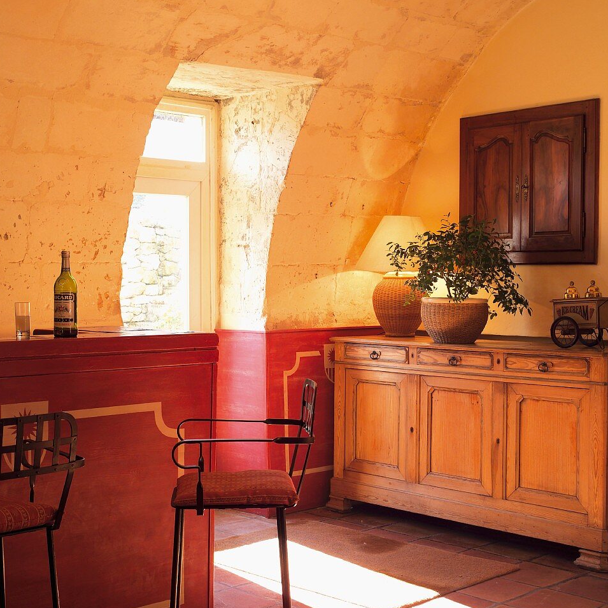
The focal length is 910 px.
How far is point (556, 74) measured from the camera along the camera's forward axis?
17.2ft

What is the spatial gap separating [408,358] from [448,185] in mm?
1285

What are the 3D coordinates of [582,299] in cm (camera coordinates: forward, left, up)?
(469, -144, 2)

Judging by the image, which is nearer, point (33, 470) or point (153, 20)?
point (33, 470)

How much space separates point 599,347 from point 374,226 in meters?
1.95

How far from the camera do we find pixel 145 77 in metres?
4.52

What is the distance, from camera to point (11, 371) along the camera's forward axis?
2.97 meters

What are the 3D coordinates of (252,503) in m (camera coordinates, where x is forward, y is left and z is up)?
(2.84, 0.16, -0.62)

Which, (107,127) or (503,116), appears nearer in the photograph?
(107,127)

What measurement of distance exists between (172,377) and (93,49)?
1.75 m

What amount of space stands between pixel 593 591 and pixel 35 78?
3.45 m

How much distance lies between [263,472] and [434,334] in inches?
89.1

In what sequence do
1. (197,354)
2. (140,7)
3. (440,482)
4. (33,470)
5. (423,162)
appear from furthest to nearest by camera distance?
1. (423,162)
2. (440,482)
3. (140,7)
4. (197,354)
5. (33,470)

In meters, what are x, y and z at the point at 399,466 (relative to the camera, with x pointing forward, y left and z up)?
(5.29, -0.56, -0.95)

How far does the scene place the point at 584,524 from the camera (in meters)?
4.43

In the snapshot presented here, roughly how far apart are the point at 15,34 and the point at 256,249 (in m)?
2.08

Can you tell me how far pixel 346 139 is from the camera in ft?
18.2

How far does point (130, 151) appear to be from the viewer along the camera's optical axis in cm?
468

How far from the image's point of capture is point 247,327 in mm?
5702

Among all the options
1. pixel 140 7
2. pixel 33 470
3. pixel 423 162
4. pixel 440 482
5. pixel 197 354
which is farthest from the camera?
pixel 423 162

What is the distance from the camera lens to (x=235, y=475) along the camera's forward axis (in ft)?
9.95

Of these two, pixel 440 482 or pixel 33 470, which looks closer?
pixel 33 470

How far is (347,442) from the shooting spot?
560cm
